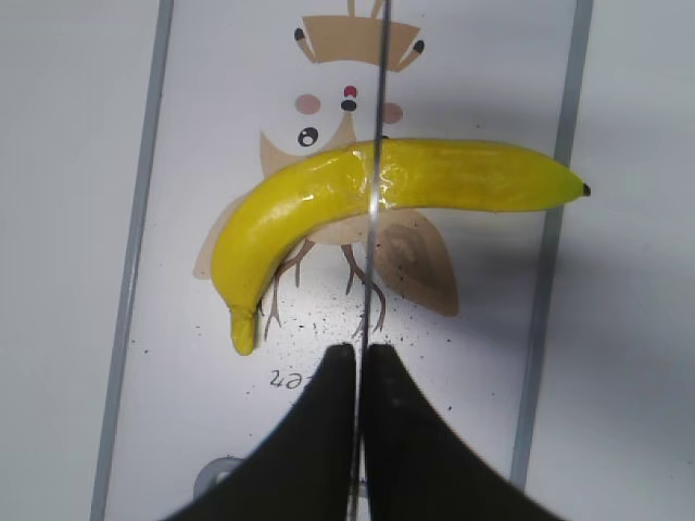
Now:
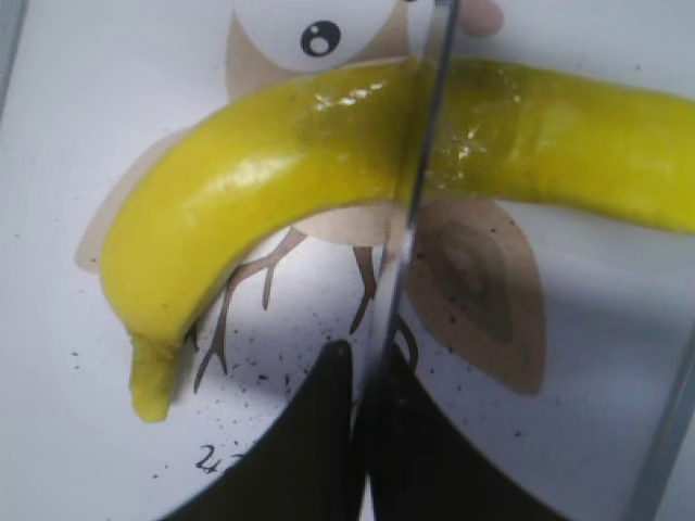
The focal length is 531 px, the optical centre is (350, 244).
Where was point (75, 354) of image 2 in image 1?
[198, 327]
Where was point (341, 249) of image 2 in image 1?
[334, 247]
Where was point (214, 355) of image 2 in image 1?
[273, 317]
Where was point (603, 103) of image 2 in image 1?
[443, 154]
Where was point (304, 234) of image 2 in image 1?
[313, 242]
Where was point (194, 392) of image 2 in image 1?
[265, 340]
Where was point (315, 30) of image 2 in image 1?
[305, 133]
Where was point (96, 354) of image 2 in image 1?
[208, 325]
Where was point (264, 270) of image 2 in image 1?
[294, 265]
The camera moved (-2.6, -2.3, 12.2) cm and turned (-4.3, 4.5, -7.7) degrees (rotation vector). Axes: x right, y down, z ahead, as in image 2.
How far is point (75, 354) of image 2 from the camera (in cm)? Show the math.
In image 1: (198, 327)
Lens distortion: small
With the camera's turn undone = (198, 327) rotated by (4.3, -4.5, 7.7) degrees = (146, 264)
Parallax in y = 264 − 354 = -90 px
Pixels from centre = 264 − 244 = 20 px
Depth = (focal length × move down − pixels from centre × move ahead) / parallax = (531 × (-2.3) − 20 × 12.2) / (-90) = (-1221.3 − 244) / (-90) = -1465.3 / (-90) = 16.3 cm
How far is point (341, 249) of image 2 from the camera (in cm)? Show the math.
In image 1: (334, 247)
Lens distortion: small
With the camera's turn undone = (334, 247) rotated by (4.3, -4.5, 7.7) degrees = (295, 202)
Parallax in y = 202 − 249 = -47 px
Pixels from centre = 202 − 244 = -42 px
Depth = (focal length × move down − pixels from centre × move ahead) / parallax = (531 × (-2.3) − (-42) × 12.2) / (-47) = (-1221.3 − (-512.4)) / (-47) = -708.9 / (-47) = 15.1 cm
